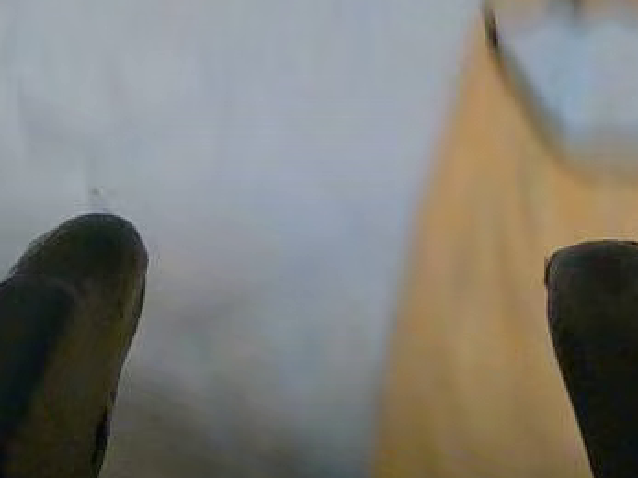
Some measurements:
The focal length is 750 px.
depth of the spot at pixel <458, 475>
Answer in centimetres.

26.6 cm from the camera.

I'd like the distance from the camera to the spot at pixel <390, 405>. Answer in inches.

Approximately 10.9 in.

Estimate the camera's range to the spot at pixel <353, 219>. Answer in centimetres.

About 30.3 cm from the camera.

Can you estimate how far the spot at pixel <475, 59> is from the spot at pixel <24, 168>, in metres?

I get 0.218 m.

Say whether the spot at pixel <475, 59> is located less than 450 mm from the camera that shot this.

Yes

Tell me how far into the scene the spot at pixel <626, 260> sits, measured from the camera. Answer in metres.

Depth: 0.096 m.

